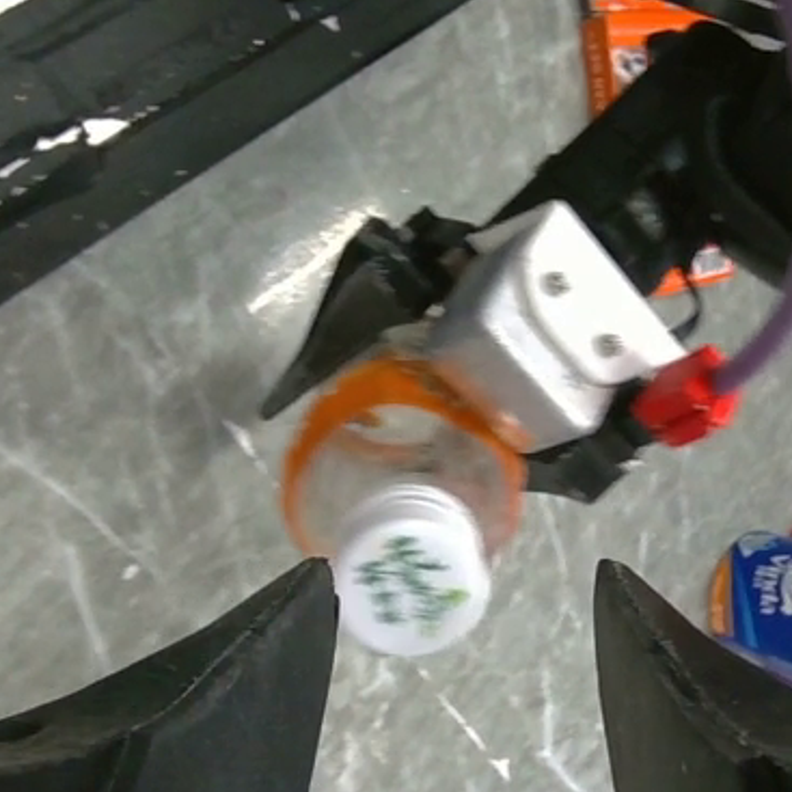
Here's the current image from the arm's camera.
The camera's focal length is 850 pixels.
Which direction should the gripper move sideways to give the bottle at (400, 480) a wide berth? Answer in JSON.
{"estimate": "right"}
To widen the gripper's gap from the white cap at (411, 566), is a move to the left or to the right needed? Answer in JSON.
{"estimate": "right"}
